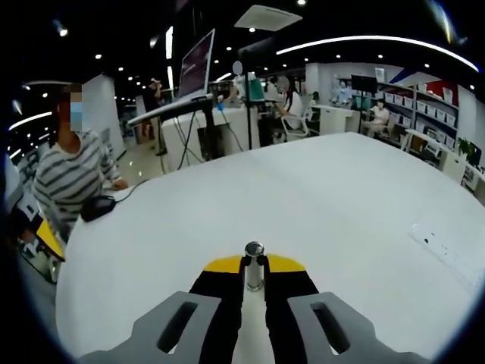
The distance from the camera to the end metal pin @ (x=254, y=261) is 105 millimeters.
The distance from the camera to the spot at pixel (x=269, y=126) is 2022 millimeters.
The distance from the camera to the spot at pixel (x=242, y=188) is 293 millimeters.
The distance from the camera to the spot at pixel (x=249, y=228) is 207 millimeters.
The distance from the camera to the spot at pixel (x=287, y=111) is 1809 millimeters.
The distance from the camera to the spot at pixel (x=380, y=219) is 189 millimeters.
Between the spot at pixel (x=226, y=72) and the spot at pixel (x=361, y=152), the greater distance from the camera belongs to the spot at pixel (x=226, y=72).
